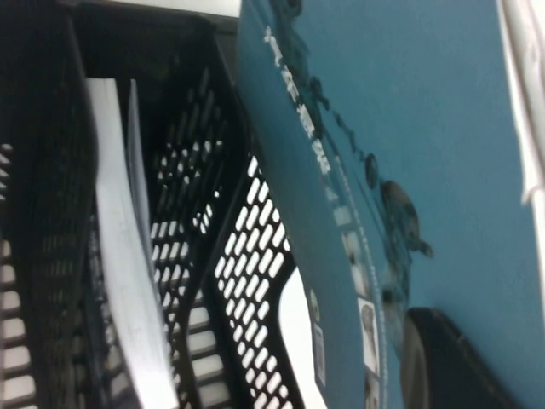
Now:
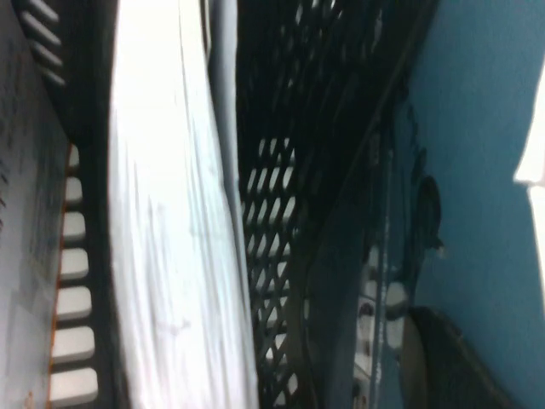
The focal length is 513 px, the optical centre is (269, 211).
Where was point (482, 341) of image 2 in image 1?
on the gripper
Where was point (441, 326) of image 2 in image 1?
on the gripper
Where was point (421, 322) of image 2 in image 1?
on the gripper
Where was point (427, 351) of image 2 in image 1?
on the gripper
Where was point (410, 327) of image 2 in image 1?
on the gripper
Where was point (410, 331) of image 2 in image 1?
on the gripper
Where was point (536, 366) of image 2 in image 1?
on the gripper
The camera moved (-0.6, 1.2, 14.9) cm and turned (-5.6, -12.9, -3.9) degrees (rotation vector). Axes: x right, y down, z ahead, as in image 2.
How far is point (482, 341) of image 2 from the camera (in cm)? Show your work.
In image 1: it moves with the camera, so can't triangulate
Depth by eye ≈ 9.0 cm
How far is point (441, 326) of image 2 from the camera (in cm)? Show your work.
In image 1: it moves with the camera, so can't triangulate
Depth by eye ≈ 9.6 cm
